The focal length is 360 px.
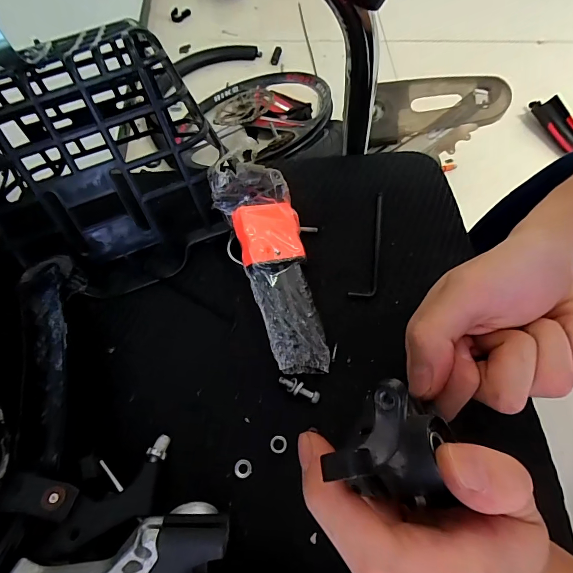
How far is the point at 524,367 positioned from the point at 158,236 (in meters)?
0.268

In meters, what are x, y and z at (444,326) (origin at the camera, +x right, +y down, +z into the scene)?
(0.074, 0.019, 0.169)

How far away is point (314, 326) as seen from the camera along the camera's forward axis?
0.285 meters

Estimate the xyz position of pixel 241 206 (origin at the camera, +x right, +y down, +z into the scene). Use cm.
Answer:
(-3.7, -6.6, 29.4)

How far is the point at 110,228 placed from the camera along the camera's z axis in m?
0.289

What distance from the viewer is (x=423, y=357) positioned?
6.77 inches

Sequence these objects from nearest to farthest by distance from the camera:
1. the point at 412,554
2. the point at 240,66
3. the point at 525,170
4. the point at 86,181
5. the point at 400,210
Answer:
the point at 412,554
the point at 86,181
the point at 400,210
the point at 525,170
the point at 240,66

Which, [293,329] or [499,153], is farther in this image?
[499,153]

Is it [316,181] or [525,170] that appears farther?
[525,170]

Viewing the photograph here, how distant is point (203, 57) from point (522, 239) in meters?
1.134

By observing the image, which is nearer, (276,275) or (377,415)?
(377,415)

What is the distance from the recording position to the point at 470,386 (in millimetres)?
170

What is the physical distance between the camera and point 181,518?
0.171 metres

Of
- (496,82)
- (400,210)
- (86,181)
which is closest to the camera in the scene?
(86,181)

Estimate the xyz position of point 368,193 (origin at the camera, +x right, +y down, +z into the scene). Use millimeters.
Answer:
(79, -90, 347)

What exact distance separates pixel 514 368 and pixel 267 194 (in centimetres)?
20.3

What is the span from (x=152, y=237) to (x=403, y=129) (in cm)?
69.0

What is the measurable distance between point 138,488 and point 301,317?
0.526 feet

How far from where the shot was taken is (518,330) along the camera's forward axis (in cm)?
17.3

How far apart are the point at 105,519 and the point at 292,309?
0.595 feet

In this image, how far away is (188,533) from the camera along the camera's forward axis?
16.5 cm

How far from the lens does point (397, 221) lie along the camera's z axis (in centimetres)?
34.0

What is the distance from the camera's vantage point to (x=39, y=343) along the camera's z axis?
0.253 meters
